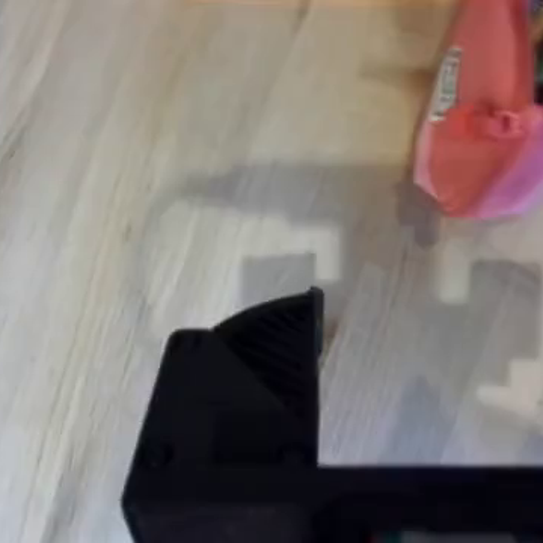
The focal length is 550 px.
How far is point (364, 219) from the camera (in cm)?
34.6
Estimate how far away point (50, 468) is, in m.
0.356
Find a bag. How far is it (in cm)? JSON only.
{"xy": [504, 122], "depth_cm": 25.2}
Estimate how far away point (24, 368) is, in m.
0.354
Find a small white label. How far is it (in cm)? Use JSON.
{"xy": [447, 82], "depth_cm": 30.2}
